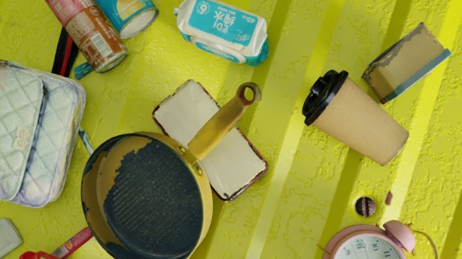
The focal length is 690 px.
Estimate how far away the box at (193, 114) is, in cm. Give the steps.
Edges: (170, 94), (249, 187)
Real size across the view ≈ 17.0 cm
Apparent size = √((249 - 170)² + (187 - 94)²) = 122 px
Distance = focal length × real size / apparent size = 690 × 17.0 / 122 = 96.1 cm
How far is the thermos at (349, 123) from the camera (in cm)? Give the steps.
Edges: (310, 89), (406, 141)
Real size across the view ≈ 15.2 cm
Apparent size = √((406 - 310)² + (141 - 89)²) = 109 px
Distance = focal length × real size / apparent size = 690 × 15.2 / 109 = 96.2 cm
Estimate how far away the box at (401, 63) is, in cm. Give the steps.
Edges: (371, 89), (436, 38)
Real size across the view ≈ 10.9 cm
Apparent size = √((436 - 371)² + (89 - 38)²) = 83 px
Distance = focal length × real size / apparent size = 690 × 10.9 / 83 = 90.6 cm
